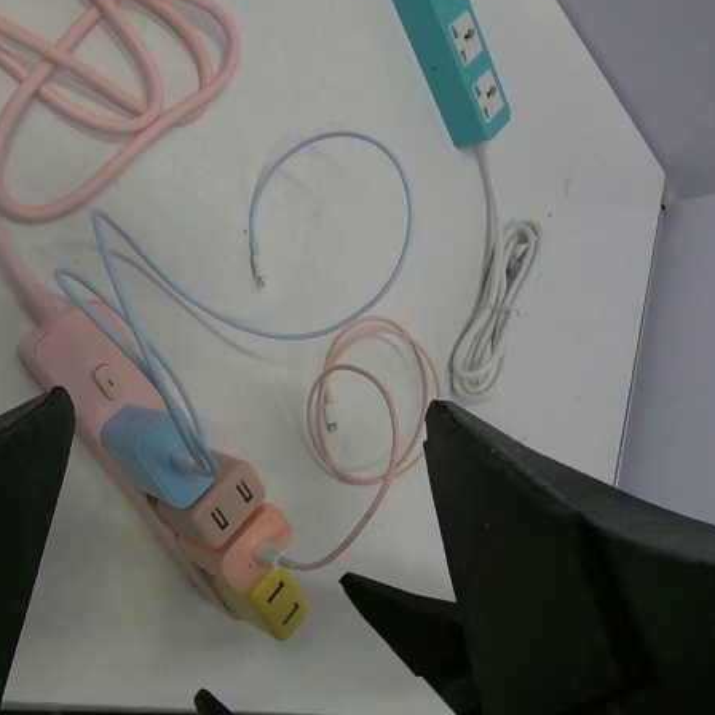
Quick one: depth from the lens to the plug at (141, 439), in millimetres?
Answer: 278 mm
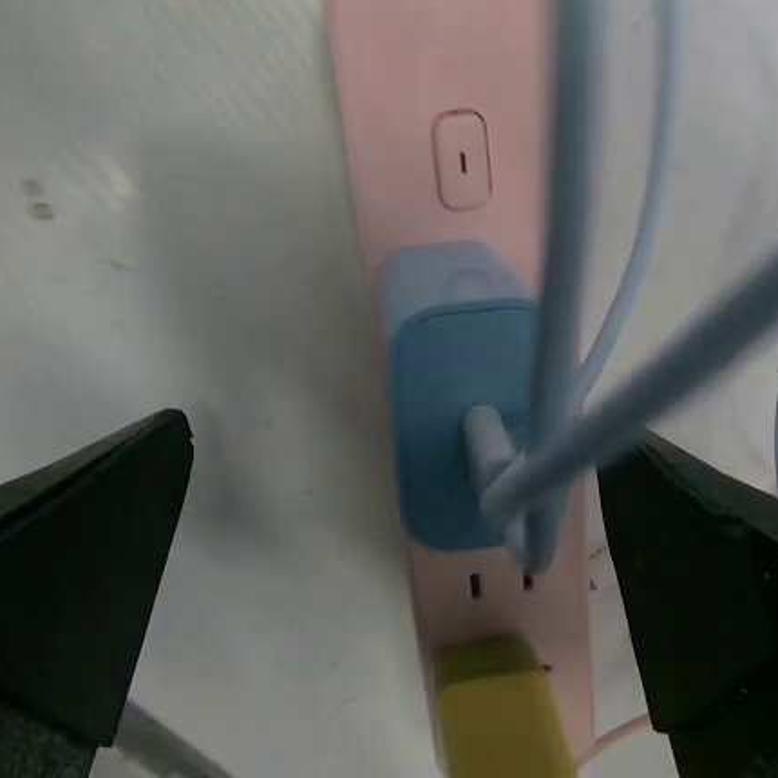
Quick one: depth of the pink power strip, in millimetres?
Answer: 129 mm
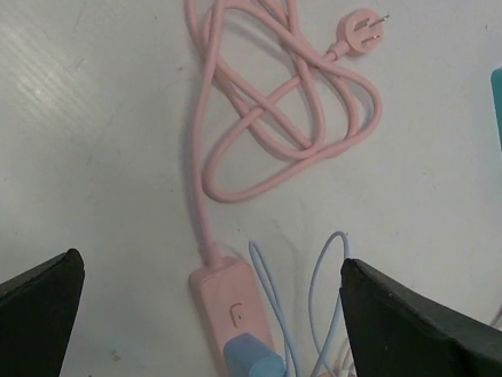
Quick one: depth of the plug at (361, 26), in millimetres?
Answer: 364 mm
